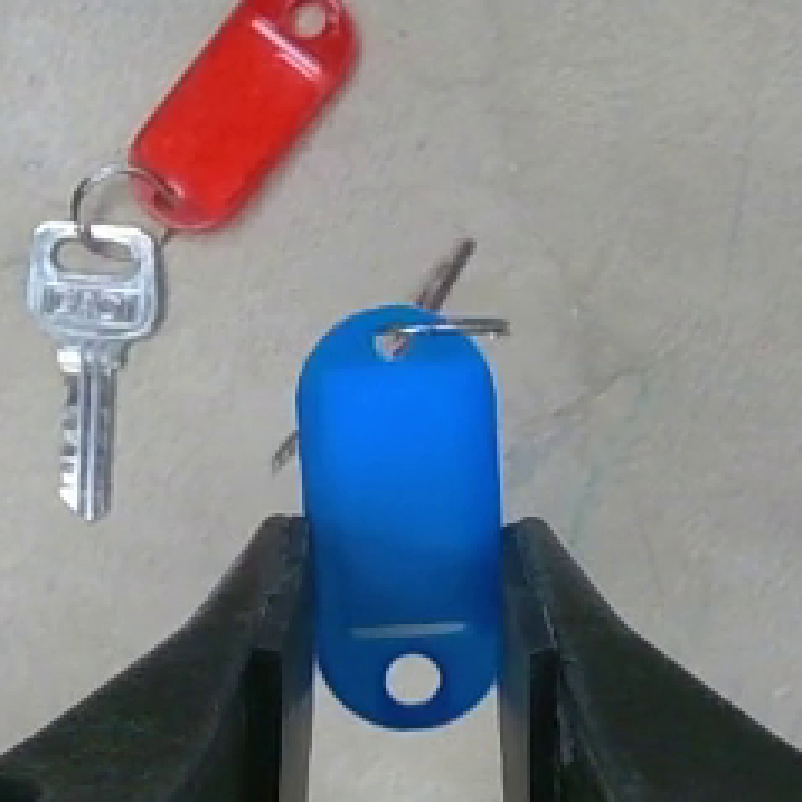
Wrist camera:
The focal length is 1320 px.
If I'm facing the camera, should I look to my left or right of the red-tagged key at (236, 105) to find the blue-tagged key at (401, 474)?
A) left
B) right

A

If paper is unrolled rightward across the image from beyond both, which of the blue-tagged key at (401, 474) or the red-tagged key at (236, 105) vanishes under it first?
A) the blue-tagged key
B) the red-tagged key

B

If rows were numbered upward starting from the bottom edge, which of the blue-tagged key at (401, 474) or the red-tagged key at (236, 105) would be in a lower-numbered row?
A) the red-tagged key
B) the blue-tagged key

B

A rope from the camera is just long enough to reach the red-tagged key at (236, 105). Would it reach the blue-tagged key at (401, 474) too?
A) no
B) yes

B

